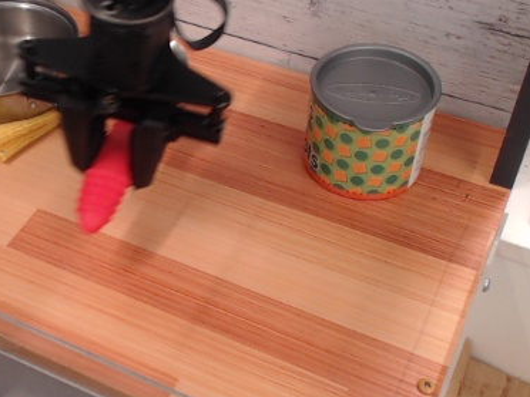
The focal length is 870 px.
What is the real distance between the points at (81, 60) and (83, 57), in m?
0.002
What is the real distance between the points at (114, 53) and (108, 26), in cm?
2.4
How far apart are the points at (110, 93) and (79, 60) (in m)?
0.02
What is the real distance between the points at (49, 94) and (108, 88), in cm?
4.1
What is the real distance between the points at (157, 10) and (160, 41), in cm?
3.4
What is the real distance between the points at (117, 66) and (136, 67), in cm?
0.9
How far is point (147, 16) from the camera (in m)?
0.36
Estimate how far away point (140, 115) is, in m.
0.41
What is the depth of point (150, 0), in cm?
35.7
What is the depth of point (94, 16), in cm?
35.9
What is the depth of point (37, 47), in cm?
40.8
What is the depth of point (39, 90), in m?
0.42
